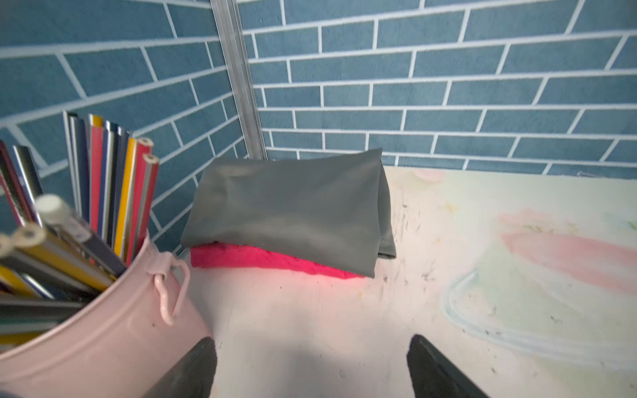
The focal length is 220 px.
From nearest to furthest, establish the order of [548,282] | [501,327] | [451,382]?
1. [451,382]
2. [501,327]
3. [548,282]

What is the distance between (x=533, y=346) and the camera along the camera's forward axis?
0.608 ft

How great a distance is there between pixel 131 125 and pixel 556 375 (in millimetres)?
478

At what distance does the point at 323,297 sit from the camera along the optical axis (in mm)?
234

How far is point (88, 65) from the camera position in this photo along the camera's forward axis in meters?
0.231

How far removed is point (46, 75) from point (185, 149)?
0.523 ft

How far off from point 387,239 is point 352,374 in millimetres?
146

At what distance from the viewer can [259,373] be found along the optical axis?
18.3cm

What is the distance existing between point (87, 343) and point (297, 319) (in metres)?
0.149

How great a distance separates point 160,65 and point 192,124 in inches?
3.22

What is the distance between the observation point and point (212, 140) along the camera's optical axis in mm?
412

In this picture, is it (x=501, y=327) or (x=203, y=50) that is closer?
(x=501, y=327)

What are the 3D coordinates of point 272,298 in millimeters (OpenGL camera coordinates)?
(-40, -81, -237)

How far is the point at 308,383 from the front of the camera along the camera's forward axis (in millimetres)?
175

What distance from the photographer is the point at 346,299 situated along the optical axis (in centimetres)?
23.0

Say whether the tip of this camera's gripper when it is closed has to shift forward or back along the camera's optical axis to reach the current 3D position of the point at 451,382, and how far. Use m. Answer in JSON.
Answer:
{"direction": "back", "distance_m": 0.028}

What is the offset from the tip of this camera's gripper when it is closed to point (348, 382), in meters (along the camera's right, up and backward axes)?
(0.031, -0.070, -0.080)

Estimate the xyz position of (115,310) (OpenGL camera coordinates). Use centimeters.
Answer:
(-10.3, -4.6, -11.7)

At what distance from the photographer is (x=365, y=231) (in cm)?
22.9

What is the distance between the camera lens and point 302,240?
226 millimetres

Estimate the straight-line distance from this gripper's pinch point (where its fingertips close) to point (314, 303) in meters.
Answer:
0.139

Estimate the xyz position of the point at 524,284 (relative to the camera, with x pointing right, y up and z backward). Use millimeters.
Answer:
(220, -64, -228)

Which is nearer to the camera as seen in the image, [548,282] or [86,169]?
[86,169]

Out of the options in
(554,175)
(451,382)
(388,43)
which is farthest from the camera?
(554,175)

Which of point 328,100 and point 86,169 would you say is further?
point 328,100

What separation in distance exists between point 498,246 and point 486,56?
0.270 metres

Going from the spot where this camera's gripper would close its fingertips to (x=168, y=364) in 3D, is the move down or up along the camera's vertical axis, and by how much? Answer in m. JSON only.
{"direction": "down", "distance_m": 0.046}
